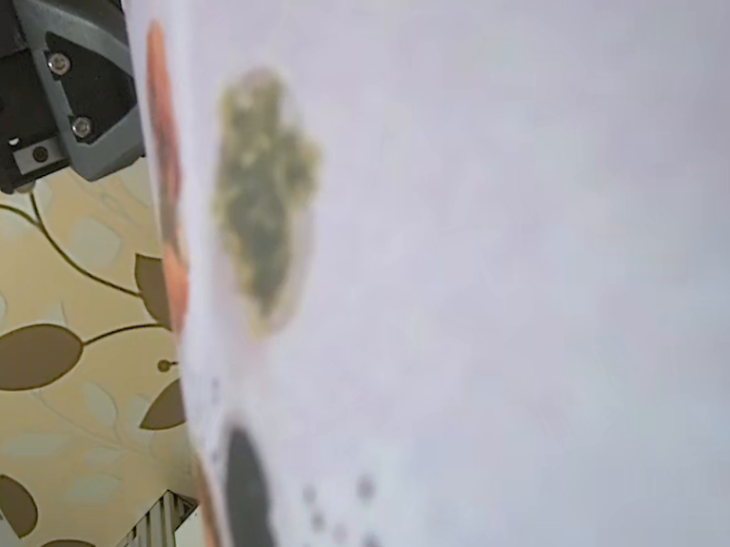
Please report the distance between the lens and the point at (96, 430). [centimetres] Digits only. 82.2
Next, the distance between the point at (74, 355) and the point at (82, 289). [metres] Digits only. 0.088
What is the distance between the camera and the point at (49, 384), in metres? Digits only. 0.779
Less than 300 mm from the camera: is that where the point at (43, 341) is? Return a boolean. false
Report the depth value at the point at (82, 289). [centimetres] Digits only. 75.3
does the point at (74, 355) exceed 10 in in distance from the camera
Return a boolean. true
